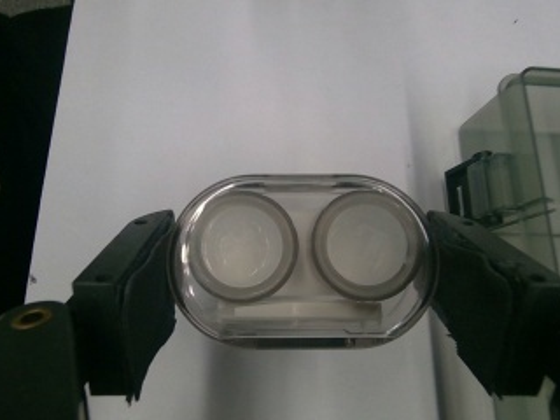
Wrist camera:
Question: Can you tell how far the point at (314, 44) is from the camera? Write numbers in words.
Answer: Seventeen centimetres

Question: The point at (324, 314): more than 4 centimetres from the lens or not?
Answer: Yes

Question: Tell me the distance from the viewpoint to the point at (107, 308). Write numbers in words.
Answer: Six centimetres

Question: The point at (448, 398) and the point at (293, 63): which is further from the camera?
Answer: The point at (293, 63)

Question: Depth to the point at (198, 62), please. Write numbers in words.
Answer: Seventeen centimetres

Question: Could you work out the distance between the point at (293, 63) and the point at (121, 216)? Write numbers in words.
Answer: Ten centimetres

Question: What's the depth of the point at (121, 216) in this frame? Write numbers in words.
Answer: Fifteen centimetres

